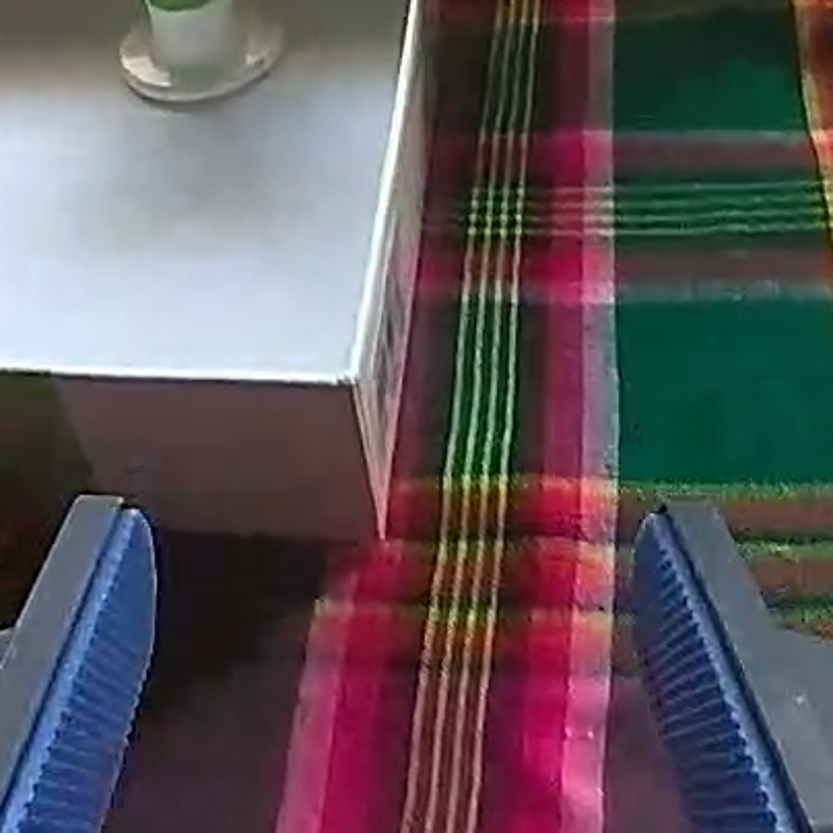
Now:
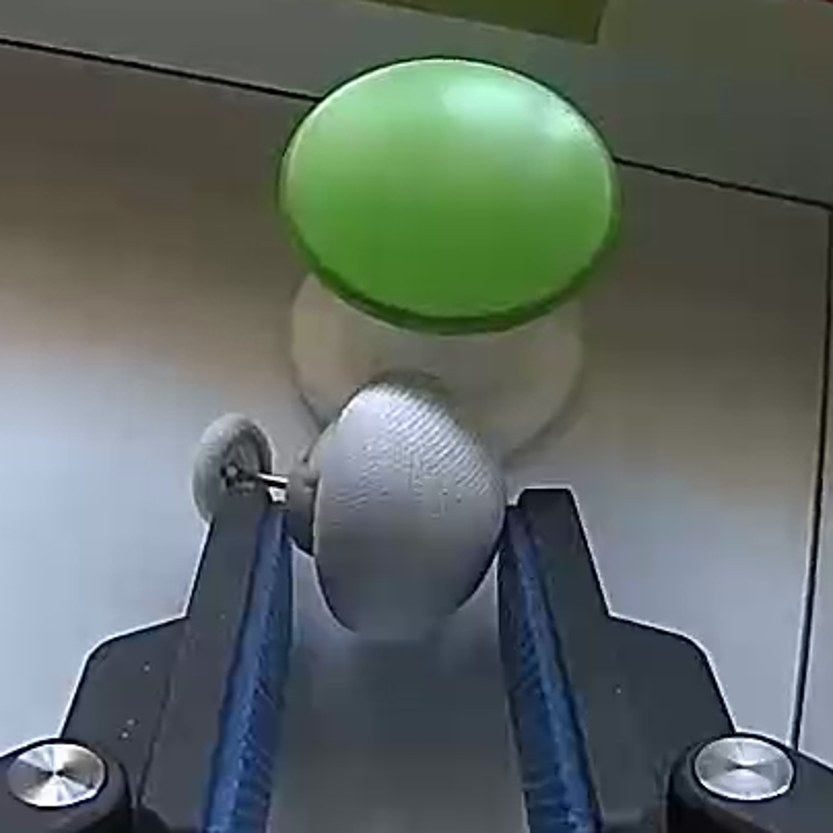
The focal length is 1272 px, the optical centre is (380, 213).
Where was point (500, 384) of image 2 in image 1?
[235, 53]
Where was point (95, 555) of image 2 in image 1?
[21, 169]
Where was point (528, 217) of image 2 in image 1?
out of view
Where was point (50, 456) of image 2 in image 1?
out of view
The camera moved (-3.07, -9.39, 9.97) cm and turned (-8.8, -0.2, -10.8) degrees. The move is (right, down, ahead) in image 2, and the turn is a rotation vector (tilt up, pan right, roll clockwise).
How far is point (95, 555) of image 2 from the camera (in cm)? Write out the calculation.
Match in image 1: (21, 169)
Lens distortion: too large to triangulate
Estimated depth ≈ 13.2 cm
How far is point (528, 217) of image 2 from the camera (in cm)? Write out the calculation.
Match in image 1: out of view, so can't triangulate
Estimated depth ≈ 12.2 cm
